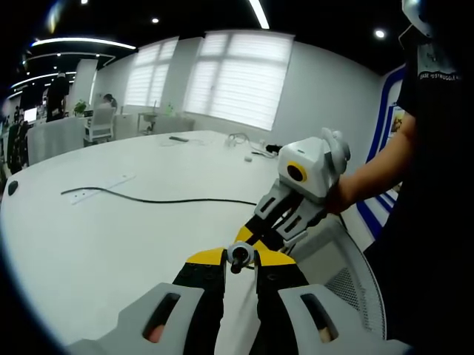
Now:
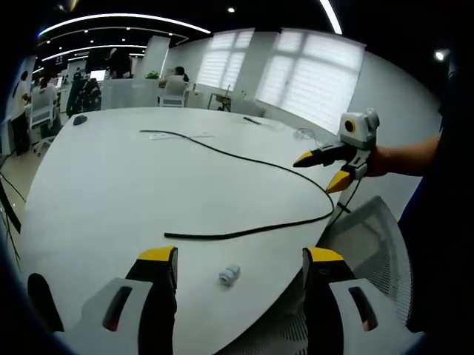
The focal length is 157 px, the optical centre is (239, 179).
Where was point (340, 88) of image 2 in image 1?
[268, 83]
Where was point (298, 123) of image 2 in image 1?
[228, 128]
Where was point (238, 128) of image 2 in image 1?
[163, 155]
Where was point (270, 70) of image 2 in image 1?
[195, 78]
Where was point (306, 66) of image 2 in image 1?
[232, 67]
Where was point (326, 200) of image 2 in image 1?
hidden
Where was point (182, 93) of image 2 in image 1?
[110, 120]
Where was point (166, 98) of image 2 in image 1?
[95, 129]
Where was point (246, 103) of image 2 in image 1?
[173, 118]
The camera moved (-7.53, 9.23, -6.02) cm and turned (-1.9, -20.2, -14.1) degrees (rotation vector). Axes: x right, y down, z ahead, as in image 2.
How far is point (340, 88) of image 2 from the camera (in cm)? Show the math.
Same point in image 1: (268, 83)
Lens distortion: too large to triangulate
Estimated depth ≈ 176.6 cm
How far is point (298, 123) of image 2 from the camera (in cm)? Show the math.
Same point in image 1: (228, 128)
Lens distortion: too large to triangulate
Estimated depth ≈ 244.6 cm
